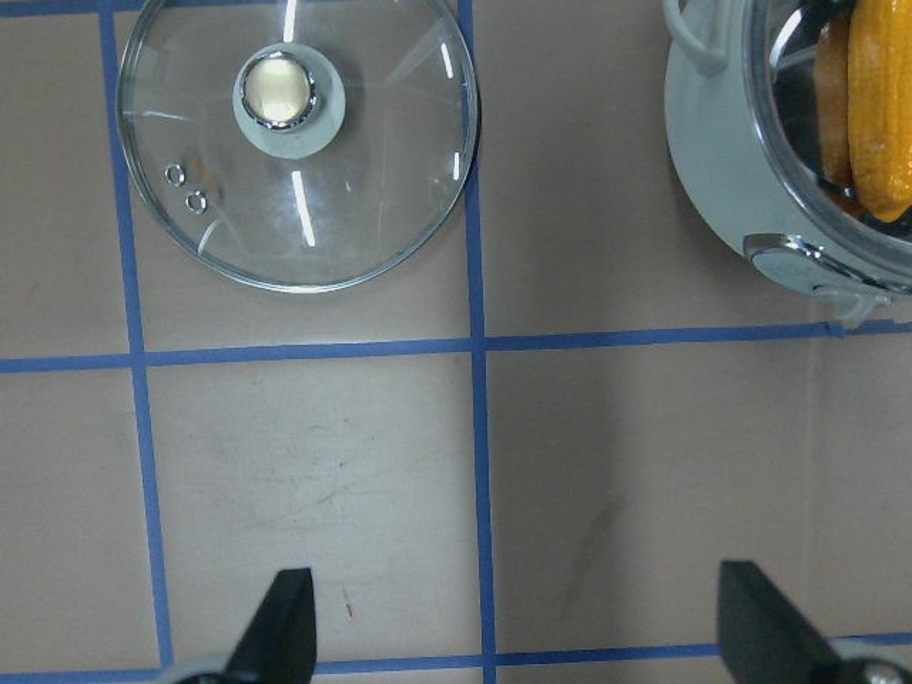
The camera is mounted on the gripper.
- Vertical offset of the corn seen at column 881, row 22 w.r.t. gripper axis, tool frame. Reply in plain English.
- In the end effector frame, the vertical misalignment between the approach axis and the corn seen at column 881, row 22 is 21.5 cm up.
- What's the left-right separation from the fingertips to the corn seen at column 881, row 22? Reply in plain English.
- The TCP must translate sideways to align with the corn seen at column 881, row 22, by 22.4 cm right.
- Moving forward 50 cm along where it's aimed, does the hand stay short of the corn seen at column 881, row 22? (Y/N)
- N
